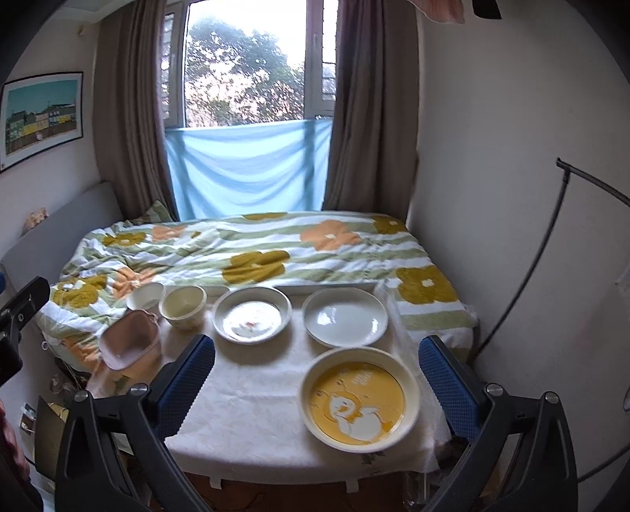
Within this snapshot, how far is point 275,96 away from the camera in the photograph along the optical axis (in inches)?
50.85

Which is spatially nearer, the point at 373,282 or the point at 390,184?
the point at 373,282

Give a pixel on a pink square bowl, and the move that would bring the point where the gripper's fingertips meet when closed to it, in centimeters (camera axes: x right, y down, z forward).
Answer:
[130,345], offset (-42.4, 13.6, 28.4)

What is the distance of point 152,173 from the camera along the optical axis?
131.2cm

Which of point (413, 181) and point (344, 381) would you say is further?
point (413, 181)

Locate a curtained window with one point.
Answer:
(247, 66)

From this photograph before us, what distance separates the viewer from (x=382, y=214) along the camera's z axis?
158.3 centimetres

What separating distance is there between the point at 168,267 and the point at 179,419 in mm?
1133

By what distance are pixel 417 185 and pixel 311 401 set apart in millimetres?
1406

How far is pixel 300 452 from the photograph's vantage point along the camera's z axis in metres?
0.284

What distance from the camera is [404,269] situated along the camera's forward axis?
3.247ft

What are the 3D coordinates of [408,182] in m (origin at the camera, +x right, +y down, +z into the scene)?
(0.597, -0.558, 1.397)

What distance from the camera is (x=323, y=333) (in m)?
0.491

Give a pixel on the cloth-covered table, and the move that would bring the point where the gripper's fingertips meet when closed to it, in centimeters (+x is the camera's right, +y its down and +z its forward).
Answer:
(252, 410), offset (-10.6, 19.6, 21.2)

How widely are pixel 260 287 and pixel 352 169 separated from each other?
3.692 ft

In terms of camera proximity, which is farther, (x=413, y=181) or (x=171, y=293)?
(x=413, y=181)

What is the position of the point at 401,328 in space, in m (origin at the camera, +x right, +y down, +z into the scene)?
(0.167, 0.114, 0.442)

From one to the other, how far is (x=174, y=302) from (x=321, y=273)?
597mm

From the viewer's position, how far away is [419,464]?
0.257 metres

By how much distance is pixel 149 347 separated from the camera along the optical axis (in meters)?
0.355

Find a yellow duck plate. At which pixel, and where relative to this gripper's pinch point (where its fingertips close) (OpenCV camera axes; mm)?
(358, 399), offset (69, 175, 221)

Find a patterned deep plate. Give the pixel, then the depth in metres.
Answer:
(252, 314), 0.531 metres

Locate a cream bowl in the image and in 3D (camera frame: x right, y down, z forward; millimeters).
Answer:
[182, 305], at (-313, 85, 507)
